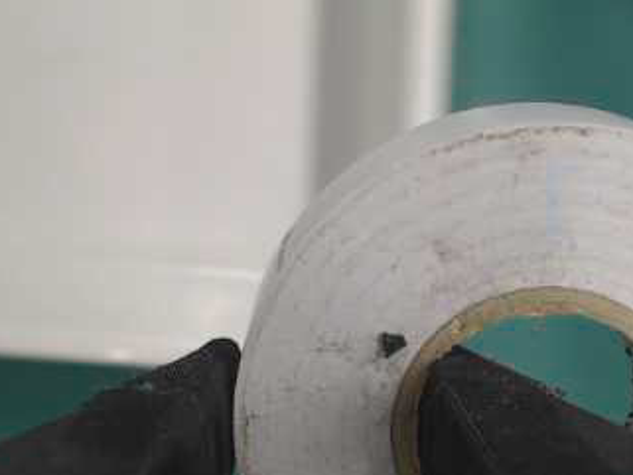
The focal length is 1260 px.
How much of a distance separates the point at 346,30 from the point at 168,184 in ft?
0.26

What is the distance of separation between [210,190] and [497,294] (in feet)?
1.00

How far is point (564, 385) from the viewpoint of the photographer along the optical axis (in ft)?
1.41

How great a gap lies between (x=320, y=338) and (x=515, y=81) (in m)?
0.30

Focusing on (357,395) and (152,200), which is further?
(152,200)

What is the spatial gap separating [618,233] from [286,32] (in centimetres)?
30.3

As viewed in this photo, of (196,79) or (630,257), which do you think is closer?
(630,257)

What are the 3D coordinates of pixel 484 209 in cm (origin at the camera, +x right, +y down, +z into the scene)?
(1.7, -0.3, 12.8)

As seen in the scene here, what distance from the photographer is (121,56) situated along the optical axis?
16.51 inches

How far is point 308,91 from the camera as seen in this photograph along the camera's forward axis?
424mm

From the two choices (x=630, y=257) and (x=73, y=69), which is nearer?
(x=630, y=257)

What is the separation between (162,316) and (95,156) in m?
0.06

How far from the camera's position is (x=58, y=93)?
16.81 inches

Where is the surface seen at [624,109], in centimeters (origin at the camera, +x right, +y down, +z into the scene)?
(10.1, -4.2, 41.8)

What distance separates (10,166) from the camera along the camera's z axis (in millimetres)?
432

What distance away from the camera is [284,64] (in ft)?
1.39

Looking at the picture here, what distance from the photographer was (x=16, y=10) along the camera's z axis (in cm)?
42.1

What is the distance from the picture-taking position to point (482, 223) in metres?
0.13

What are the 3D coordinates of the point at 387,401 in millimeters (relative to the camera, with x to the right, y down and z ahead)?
(8, 17, 133)

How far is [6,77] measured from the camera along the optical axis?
42.7 cm
